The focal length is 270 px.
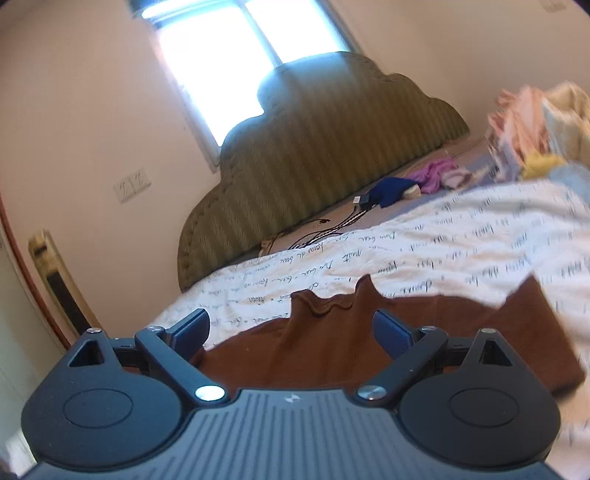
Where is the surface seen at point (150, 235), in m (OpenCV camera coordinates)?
(-0.628, -0.058, 1.092)

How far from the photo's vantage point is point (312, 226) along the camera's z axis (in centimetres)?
116.2

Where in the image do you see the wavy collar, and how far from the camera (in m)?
(328, 303), 0.427 m

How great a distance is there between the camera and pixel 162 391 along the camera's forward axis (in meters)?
0.05

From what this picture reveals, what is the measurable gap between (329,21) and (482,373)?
194.2cm

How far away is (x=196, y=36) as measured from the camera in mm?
1087

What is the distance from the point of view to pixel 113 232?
103.4cm

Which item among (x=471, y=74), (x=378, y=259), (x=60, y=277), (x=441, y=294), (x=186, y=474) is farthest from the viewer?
(x=471, y=74)

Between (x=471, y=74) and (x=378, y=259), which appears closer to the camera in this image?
(x=378, y=259)

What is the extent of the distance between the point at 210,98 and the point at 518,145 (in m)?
1.28

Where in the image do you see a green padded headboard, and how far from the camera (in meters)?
[331, 148], 1.285 meters

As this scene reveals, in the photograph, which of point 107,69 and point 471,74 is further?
point 471,74

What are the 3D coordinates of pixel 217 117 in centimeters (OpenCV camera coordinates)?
(-36.5, -62.6, 118.5)

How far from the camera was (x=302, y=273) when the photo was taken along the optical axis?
0.57 m

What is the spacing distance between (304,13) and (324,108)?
0.78 m

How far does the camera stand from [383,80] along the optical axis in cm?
136.2

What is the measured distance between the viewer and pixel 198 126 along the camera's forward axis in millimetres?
1140

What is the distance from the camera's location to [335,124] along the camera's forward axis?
1280 mm

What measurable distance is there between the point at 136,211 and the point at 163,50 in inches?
34.21
